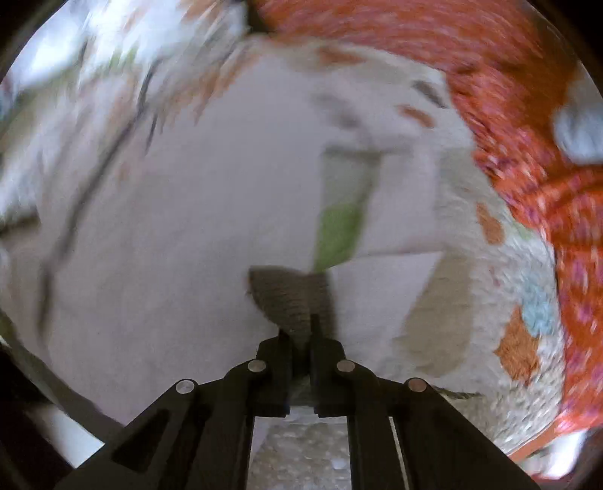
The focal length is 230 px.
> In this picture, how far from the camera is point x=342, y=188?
8 inches
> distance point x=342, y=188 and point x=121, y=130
10 inches
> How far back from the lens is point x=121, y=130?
7 inches
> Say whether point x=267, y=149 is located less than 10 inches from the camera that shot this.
yes
